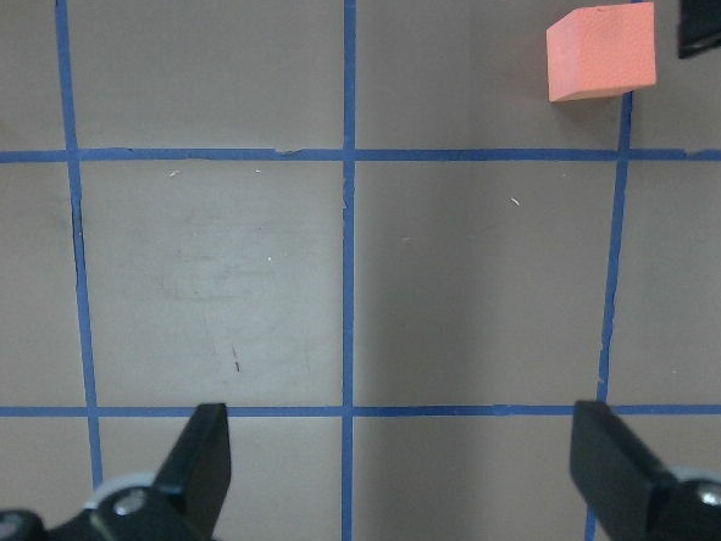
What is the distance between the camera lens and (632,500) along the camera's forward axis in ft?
0.364

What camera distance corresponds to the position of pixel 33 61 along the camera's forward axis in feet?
1.573

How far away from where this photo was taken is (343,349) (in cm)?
52.7

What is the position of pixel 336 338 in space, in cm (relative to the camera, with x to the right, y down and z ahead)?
(-2.3, 6.2, 52.5)

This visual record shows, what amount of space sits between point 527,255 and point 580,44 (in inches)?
7.06

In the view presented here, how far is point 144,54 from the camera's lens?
480mm

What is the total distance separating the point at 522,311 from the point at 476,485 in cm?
17.8

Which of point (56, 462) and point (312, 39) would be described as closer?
point (312, 39)

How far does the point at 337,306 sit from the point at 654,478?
420 millimetres

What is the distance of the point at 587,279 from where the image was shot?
52.0cm

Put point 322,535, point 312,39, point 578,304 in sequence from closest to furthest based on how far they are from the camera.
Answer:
point 312,39, point 578,304, point 322,535

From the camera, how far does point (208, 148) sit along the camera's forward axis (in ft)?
1.622

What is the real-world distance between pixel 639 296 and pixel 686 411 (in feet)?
0.411

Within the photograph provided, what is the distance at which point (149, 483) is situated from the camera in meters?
0.109

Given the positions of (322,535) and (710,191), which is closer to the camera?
(710,191)

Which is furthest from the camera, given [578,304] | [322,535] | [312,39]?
[322,535]

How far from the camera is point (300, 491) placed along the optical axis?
1.809 ft

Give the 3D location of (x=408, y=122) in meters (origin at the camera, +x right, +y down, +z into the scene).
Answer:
(0.041, -0.128, 0.494)

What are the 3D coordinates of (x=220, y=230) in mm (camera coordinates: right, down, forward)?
(-125, -35, 507)

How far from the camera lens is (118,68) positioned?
0.482m

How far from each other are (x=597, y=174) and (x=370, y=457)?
33.4cm

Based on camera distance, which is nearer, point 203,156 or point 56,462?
point 203,156

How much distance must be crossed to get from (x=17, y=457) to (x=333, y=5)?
508 mm
